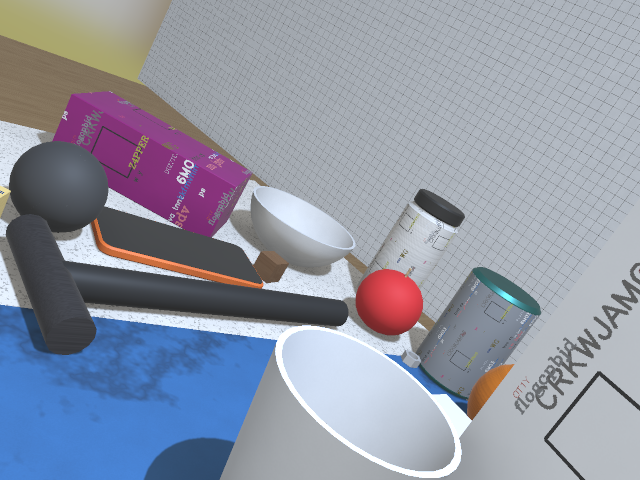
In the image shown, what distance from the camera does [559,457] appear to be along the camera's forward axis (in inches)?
9.30

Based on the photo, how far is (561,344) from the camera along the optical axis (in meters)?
0.248

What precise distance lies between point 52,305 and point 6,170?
0.219 m

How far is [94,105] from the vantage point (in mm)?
548

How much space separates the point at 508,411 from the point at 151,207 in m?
0.408

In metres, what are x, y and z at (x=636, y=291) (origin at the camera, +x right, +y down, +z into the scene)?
(0.123, 0.020, 0.230)

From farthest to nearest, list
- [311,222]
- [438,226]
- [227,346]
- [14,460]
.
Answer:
[311,222] → [438,226] → [227,346] → [14,460]

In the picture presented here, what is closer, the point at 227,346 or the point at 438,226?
the point at 227,346

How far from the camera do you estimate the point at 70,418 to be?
11.50 inches

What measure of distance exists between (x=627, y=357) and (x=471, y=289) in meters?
0.321

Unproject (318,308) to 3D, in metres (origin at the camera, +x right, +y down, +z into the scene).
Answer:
(-0.001, 0.060, 0.515)

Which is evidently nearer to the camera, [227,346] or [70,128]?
[227,346]

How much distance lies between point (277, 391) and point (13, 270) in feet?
0.766

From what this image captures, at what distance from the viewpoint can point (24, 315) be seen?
34.2 centimetres

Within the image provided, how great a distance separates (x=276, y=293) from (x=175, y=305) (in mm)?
97

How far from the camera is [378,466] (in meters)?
0.210

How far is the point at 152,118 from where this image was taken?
61.4 centimetres

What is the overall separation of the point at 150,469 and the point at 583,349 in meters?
0.208

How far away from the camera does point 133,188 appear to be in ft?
1.852

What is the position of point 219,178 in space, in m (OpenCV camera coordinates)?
(-0.094, -0.058, 0.555)

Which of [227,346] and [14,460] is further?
[227,346]

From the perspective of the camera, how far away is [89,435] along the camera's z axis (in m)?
0.289

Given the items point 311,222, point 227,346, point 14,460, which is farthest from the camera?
point 311,222
